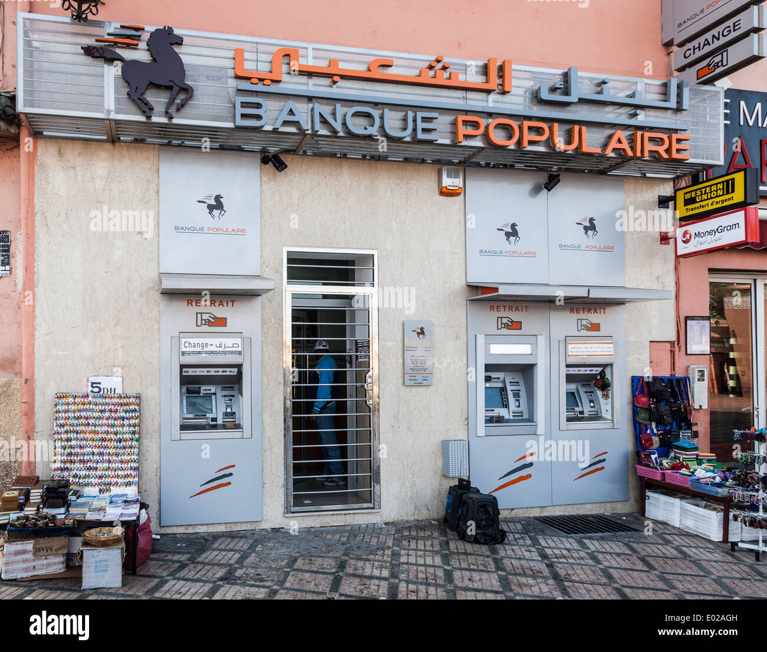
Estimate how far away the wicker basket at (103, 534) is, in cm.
485.2
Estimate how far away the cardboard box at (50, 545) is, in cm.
496.5
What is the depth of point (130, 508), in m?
5.391
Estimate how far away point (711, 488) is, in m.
6.301
